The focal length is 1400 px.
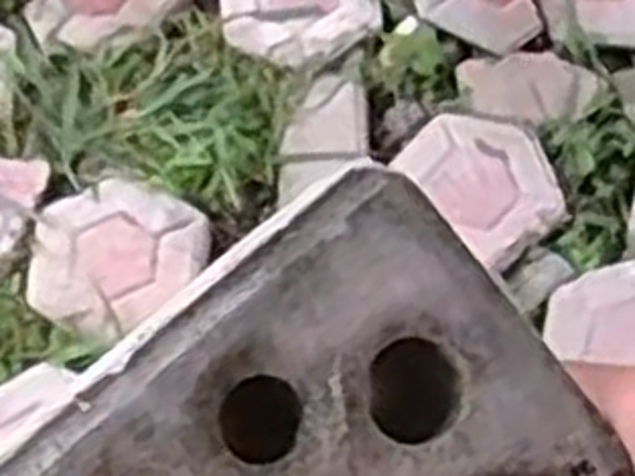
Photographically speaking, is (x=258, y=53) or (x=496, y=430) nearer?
(x=496, y=430)

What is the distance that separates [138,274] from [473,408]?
1239mm

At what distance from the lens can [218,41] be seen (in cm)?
172.7

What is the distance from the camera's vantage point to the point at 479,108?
1666mm

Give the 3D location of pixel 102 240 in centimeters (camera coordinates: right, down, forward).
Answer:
(-24.7, 0.3, 164.3)

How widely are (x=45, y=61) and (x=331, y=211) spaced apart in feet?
4.527

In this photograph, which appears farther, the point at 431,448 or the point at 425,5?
the point at 425,5

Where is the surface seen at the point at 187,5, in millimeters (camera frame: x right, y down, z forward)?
(-156, -283, 1724)

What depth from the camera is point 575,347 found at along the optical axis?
1.571 m

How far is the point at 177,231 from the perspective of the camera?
1.652 m

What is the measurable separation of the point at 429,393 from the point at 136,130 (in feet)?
4.210

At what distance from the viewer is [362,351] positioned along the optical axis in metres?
0.407

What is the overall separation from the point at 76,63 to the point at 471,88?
478 millimetres

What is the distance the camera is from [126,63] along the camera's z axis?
5.661 feet

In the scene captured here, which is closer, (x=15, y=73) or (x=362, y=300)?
(x=362, y=300)

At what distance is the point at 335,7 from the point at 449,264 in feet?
4.422

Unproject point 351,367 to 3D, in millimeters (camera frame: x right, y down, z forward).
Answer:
(10, 37, 402)

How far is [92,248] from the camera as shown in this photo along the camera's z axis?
164.0cm

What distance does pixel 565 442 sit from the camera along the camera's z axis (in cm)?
41.7

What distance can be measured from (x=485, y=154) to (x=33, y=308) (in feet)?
1.810

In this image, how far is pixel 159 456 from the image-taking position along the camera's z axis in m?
0.387
